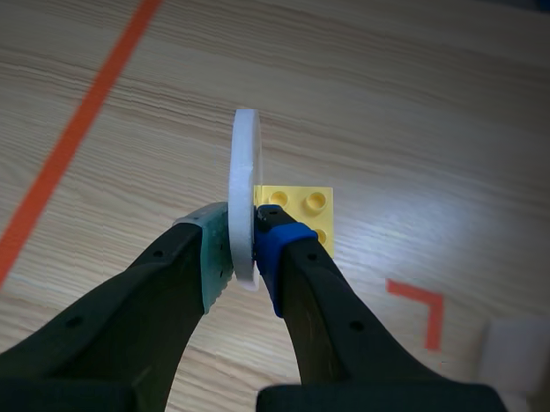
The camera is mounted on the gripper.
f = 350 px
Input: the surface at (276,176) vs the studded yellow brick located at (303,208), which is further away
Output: The surface at (276,176).
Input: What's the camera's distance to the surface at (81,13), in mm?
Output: 341 mm.
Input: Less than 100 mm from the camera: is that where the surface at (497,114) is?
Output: No.
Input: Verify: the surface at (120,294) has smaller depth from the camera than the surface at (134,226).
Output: Yes.
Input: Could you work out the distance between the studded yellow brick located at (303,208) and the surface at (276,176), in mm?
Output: 147 mm.
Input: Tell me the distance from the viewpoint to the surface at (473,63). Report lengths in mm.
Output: 336 mm.
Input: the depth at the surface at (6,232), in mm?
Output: 261 mm.
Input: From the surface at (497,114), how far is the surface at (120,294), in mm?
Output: 359 mm.
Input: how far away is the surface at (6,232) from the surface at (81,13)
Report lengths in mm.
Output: 228 mm.
